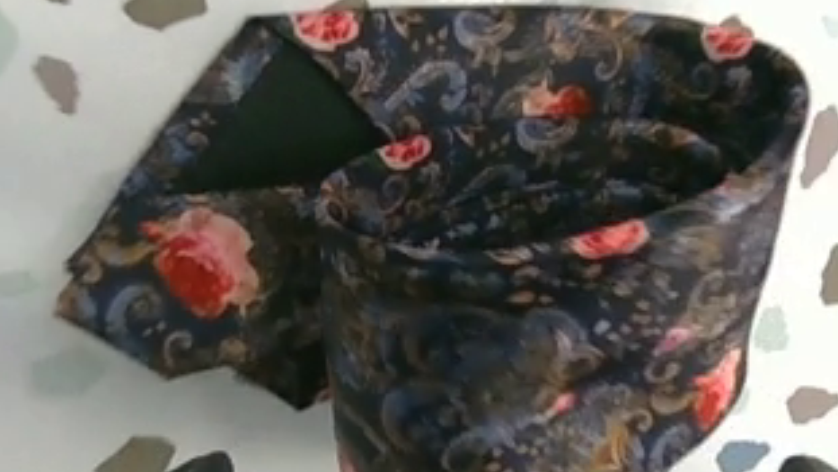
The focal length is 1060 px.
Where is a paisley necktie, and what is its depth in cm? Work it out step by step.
Pixel: (483, 230)
Edges: (230, 43), (725, 408)
Size in the image = √((725 - 230)² + (408 - 43)²) = 615 px
Real size ≈ 11.9 cm
Depth = focal length × real size / size in the image = 1060 × 11.9 / 615 = 20.5 cm
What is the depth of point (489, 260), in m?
0.157
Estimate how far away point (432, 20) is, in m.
0.200
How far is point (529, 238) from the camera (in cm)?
21.6
